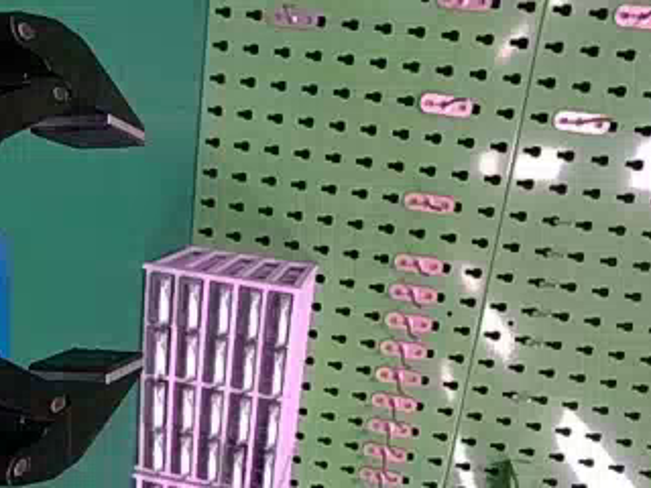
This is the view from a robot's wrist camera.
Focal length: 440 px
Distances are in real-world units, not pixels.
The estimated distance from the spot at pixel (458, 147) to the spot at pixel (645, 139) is 10.5 in.
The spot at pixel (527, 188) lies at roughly 26.8 in from the camera.
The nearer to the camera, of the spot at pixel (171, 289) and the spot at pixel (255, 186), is the spot at pixel (171, 289).
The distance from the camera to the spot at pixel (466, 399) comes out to 29.1 in.
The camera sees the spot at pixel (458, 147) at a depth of 26.4 in.
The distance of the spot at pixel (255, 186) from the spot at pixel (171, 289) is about 8.6 in.
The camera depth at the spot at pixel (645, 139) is 24.9 in.
